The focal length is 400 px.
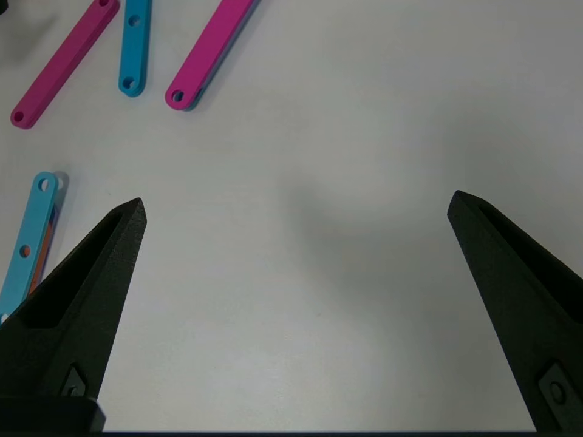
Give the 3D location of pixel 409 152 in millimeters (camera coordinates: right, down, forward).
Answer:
(73, -41, 250)

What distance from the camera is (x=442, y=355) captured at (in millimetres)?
226

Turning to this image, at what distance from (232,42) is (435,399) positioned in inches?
10.42

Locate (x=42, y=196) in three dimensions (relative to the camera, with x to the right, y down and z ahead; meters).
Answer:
(-0.181, -0.016, 0.275)

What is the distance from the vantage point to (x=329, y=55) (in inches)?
10.59

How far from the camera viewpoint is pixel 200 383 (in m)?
0.25

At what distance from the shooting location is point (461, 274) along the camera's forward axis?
0.23 m

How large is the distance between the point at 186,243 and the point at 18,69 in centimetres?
21.6

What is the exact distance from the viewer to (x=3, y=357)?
0.07m

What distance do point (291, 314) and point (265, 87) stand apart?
0.15 m

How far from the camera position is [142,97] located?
289 mm

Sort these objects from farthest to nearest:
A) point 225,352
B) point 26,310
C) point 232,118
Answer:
point 232,118, point 225,352, point 26,310

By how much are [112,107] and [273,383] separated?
0.750 feet

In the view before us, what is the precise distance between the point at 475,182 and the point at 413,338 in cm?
9.9

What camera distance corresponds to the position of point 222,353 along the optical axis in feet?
0.81

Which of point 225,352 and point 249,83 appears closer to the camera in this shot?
point 225,352

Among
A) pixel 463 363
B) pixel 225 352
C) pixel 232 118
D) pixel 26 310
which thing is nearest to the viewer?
pixel 26 310

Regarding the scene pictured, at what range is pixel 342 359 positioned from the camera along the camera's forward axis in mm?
235

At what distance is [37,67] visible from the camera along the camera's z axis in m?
0.31

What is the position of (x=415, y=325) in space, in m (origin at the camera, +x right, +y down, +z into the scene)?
(0.071, 0.062, 0.232)

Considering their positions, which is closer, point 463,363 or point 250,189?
point 463,363

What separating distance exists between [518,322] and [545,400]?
0.02 meters
